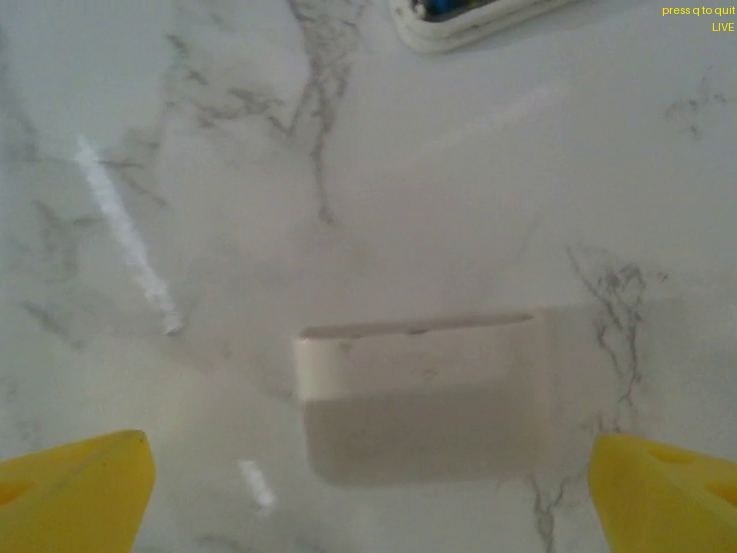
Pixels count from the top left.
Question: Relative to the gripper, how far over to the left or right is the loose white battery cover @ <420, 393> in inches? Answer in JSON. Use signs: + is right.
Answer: {"right_in": 0.4}

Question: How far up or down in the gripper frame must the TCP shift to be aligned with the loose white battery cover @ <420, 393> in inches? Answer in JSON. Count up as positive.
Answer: {"up_in": 0.2}

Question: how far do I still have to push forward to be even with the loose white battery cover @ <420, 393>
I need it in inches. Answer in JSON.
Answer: {"answer_in": 0.5}

